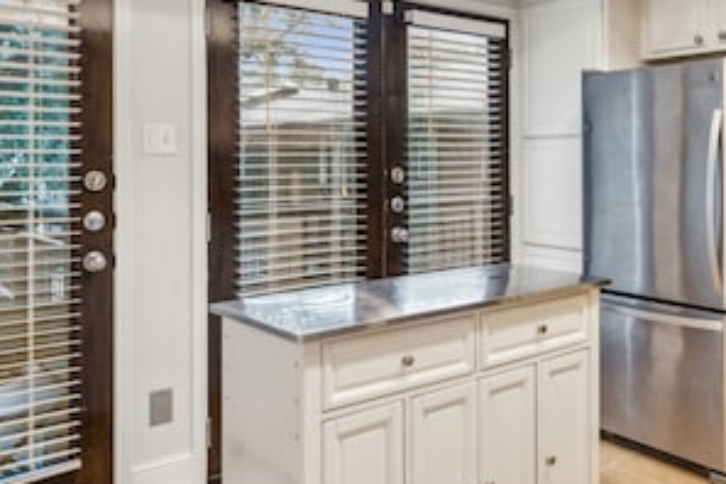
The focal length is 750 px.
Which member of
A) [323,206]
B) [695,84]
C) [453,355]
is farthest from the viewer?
[323,206]

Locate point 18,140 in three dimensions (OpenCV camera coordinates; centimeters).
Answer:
(-113, -36, 274)

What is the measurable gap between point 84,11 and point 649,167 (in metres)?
2.25

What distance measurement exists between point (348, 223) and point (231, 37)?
3.07 ft

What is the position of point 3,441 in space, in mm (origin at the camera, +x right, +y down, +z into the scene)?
(-1156, 644, 2810)

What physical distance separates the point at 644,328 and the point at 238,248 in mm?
1728

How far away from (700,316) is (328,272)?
5.23 feet

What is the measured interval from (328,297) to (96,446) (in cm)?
132

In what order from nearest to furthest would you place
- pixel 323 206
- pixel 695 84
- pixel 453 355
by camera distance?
1. pixel 453 355
2. pixel 695 84
3. pixel 323 206

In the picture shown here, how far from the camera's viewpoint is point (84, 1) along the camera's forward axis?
111 inches

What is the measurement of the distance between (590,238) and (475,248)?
0.74 m

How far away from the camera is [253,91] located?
315 centimetres

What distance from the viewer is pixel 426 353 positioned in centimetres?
188

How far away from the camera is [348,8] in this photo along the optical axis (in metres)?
3.33

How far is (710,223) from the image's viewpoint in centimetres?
276

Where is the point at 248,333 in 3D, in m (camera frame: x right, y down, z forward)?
(-0.26, 0.22, 1.93)

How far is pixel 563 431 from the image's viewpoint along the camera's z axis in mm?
2181

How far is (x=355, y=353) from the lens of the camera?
178 centimetres

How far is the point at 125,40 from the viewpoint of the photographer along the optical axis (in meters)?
2.88

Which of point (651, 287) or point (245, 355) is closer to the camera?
point (245, 355)

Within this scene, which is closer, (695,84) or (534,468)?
(534,468)

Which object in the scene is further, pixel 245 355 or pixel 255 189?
pixel 255 189

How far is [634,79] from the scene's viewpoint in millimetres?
3020
